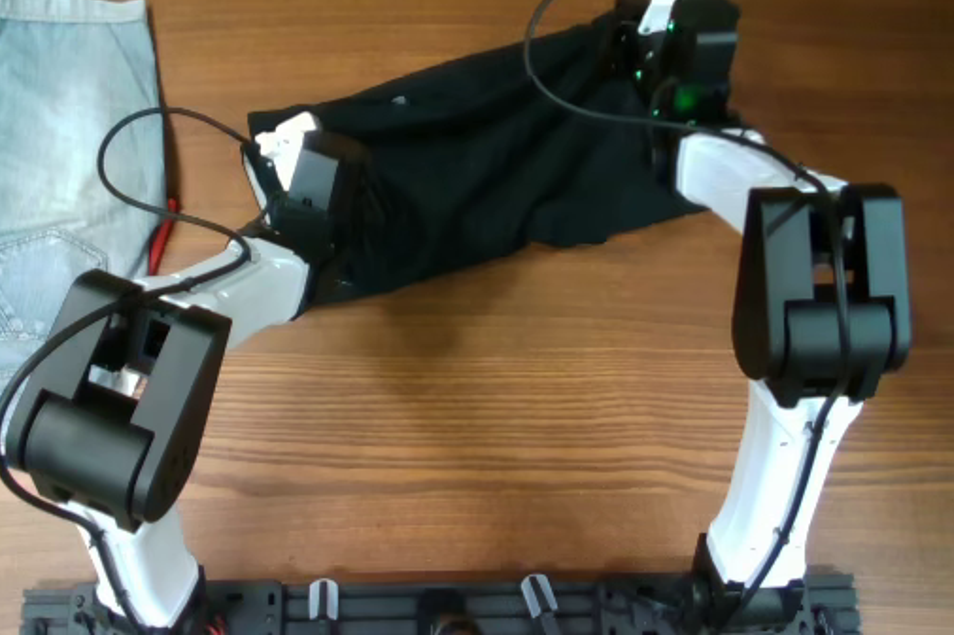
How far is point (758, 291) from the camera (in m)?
0.56
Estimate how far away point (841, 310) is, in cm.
54.6
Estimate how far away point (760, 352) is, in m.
0.56
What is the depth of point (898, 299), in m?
0.54
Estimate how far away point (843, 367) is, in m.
0.55
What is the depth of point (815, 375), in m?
0.56
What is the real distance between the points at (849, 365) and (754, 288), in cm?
7.6
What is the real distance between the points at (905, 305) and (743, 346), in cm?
10.0
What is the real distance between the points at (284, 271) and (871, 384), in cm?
41.0
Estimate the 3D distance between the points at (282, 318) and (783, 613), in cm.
46.0
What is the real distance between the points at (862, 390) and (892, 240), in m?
0.10
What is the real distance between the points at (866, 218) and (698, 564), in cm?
33.4
